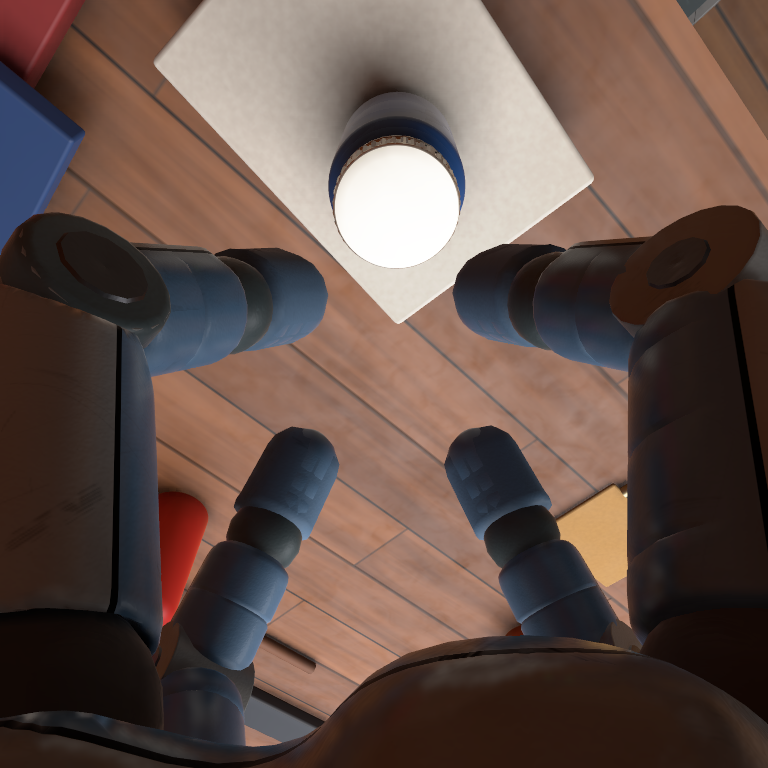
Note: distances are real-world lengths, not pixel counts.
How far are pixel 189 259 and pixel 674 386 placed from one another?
0.076 metres

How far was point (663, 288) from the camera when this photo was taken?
0.080 m

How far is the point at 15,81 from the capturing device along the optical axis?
387mm

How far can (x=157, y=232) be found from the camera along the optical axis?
491 millimetres

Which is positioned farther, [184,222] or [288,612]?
[288,612]

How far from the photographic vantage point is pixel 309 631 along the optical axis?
78.3cm

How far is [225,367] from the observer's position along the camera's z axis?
0.561 m

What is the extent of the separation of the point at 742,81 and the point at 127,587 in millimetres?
1353

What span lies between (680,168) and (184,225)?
1.263 ft

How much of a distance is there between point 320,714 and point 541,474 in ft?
1.778

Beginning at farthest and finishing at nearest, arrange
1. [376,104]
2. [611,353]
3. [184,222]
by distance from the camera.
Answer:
[184,222] → [376,104] → [611,353]

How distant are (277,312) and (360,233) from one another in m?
0.169

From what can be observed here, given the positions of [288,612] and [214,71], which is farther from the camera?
[288,612]

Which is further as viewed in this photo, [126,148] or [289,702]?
[289,702]

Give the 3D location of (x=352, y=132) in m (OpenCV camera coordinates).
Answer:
(-0.015, -0.119, 0.287)

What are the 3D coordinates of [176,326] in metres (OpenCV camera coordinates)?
(-0.032, -0.009, 0.092)

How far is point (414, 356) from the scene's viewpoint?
550mm

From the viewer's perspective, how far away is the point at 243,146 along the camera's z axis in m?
0.366

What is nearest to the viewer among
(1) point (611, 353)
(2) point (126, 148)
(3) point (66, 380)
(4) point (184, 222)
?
(3) point (66, 380)

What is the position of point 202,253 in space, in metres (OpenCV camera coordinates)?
(-0.032, -0.023, 0.107)

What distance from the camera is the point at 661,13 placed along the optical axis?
0.400 metres

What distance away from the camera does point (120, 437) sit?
65 mm
